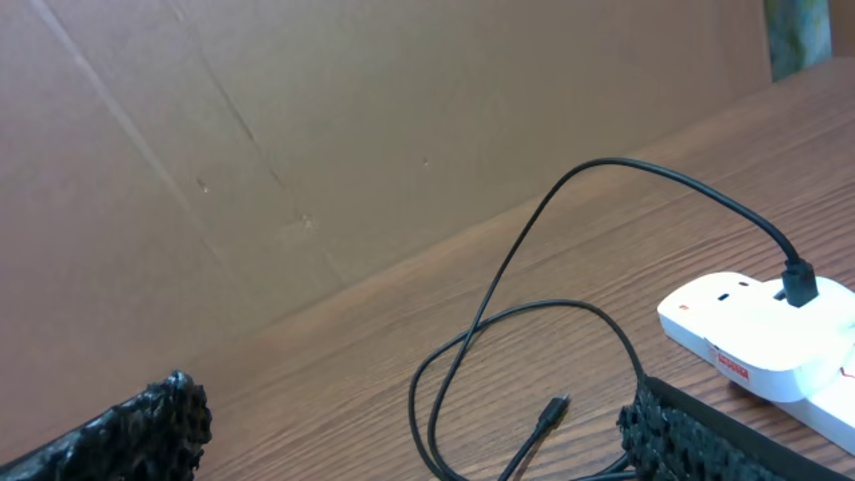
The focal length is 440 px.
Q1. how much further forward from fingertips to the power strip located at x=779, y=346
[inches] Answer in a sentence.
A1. The forward offset of the power strip located at x=779, y=346 from the gripper's fingertips along the tool axis is 4.2 inches.

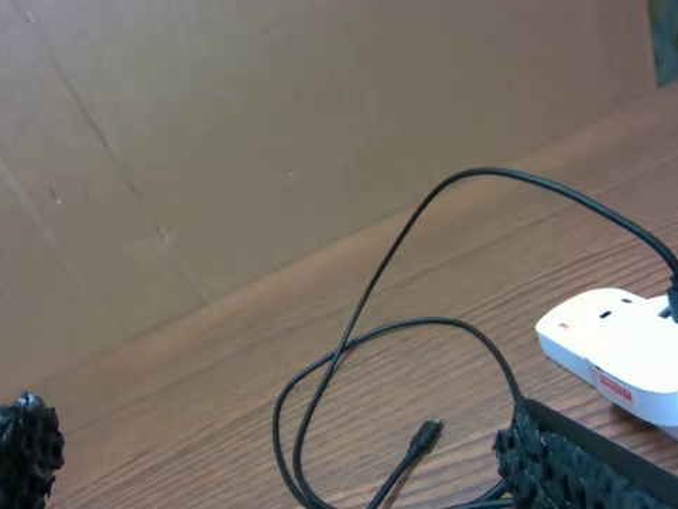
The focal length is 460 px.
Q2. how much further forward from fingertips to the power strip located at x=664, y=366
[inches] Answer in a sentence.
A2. The forward offset of the power strip located at x=664, y=366 from the gripper's fingertips along the tool axis is 4.2 inches.

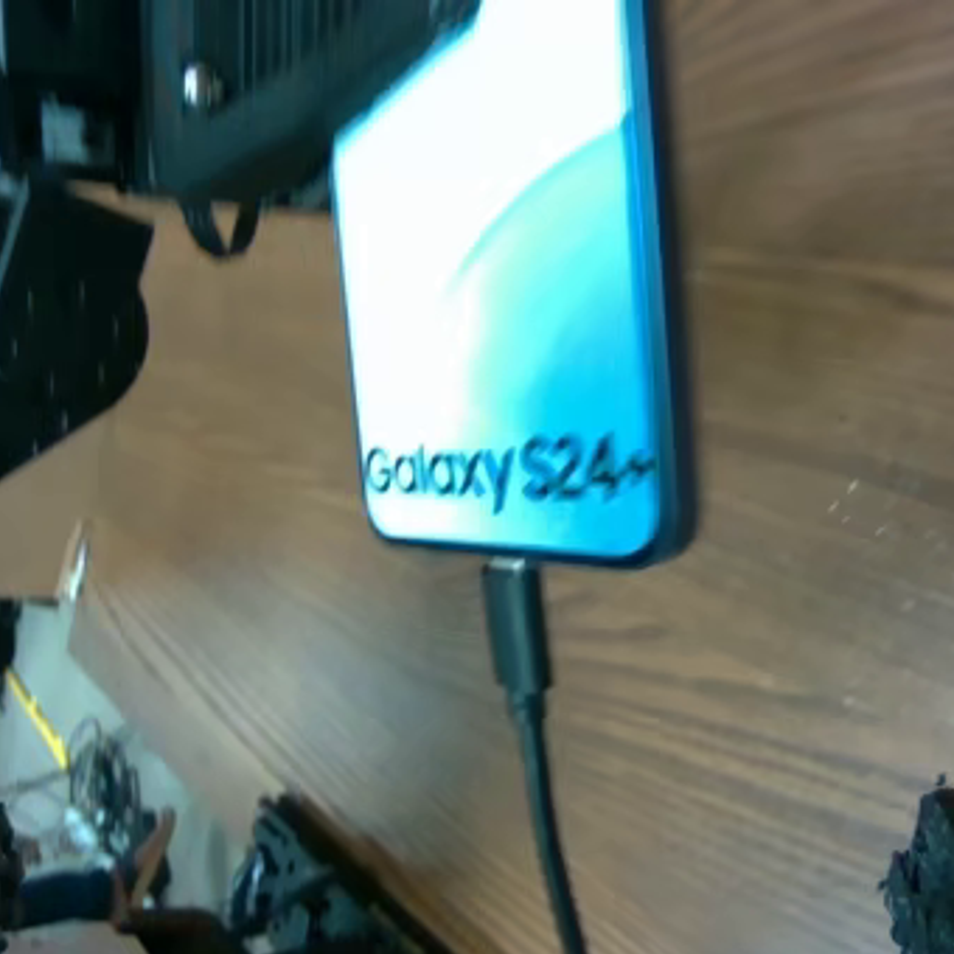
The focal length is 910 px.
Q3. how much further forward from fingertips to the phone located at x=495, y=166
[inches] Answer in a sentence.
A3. The forward offset of the phone located at x=495, y=166 from the gripper's fingertips along the tool axis is 2.5 inches.

